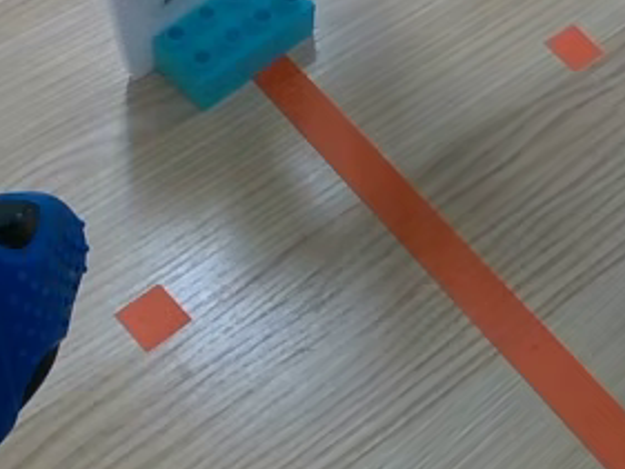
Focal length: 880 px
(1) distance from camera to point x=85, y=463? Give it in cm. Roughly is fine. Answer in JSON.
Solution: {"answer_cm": 29}
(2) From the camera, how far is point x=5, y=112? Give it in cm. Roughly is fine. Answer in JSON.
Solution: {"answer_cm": 36}
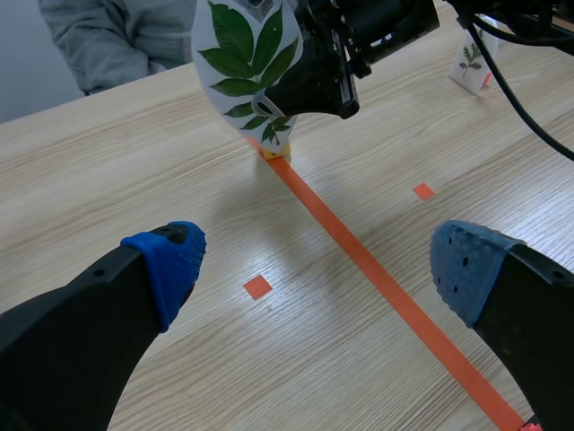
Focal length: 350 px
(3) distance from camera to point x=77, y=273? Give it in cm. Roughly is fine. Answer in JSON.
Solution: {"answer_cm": 34}
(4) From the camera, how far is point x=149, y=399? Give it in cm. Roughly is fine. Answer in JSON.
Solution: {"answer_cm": 27}
